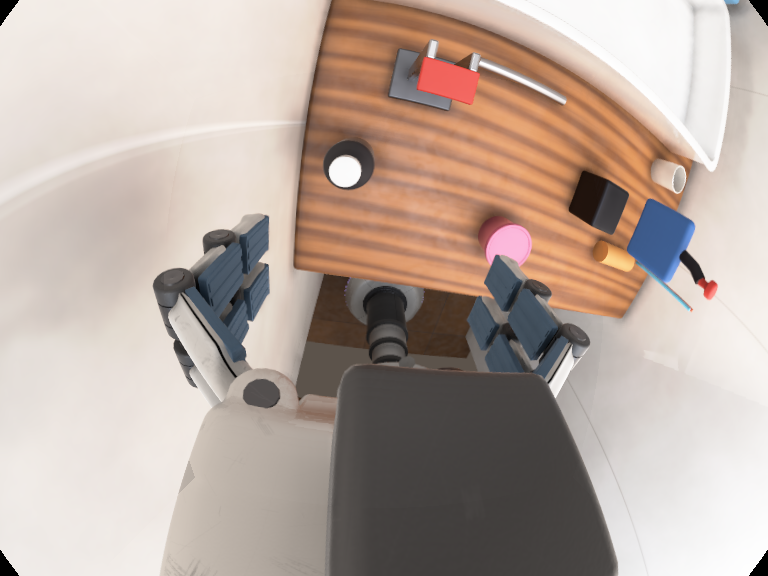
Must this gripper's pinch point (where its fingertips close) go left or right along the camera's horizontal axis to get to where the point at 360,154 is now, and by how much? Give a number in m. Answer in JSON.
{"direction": "left", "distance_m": 0.027}

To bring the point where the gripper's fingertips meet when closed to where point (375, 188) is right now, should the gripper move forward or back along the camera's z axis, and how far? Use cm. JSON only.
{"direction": "forward", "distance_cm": 32.2}

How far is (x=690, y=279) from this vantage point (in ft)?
1.431

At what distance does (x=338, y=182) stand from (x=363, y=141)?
12.0 cm

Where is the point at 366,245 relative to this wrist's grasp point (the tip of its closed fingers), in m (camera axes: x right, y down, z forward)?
(-0.031, -0.073, 0.382)

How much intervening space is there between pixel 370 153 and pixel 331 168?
69mm

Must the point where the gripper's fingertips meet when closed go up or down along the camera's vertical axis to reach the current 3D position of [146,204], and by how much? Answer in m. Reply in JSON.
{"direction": "up", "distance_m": 0.036}

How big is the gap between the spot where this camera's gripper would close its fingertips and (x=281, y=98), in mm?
272

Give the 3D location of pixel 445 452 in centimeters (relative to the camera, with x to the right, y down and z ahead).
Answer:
(0.6, 1.7, 2.5)

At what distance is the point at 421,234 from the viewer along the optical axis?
0.523m

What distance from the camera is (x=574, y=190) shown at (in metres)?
0.469

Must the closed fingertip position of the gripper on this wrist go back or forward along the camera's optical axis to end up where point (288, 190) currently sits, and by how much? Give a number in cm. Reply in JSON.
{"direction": "forward", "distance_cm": 26.0}

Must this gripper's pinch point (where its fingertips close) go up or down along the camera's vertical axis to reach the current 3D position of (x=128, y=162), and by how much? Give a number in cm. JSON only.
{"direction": "up", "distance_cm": 5.1}

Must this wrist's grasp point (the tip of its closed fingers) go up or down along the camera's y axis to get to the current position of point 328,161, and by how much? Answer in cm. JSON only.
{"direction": "up", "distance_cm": 15.6}

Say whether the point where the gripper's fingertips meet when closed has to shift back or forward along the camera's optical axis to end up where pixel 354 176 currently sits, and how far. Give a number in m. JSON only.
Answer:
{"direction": "forward", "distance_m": 0.159}

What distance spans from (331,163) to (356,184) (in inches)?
1.74

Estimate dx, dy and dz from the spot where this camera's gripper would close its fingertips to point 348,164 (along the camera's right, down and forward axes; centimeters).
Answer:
(-3.8, -13.4, 15.0)

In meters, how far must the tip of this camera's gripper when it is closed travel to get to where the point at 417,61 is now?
0.297

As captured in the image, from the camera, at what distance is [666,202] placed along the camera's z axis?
465 mm

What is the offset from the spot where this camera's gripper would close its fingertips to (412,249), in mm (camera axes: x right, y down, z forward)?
(58, -67, 390)
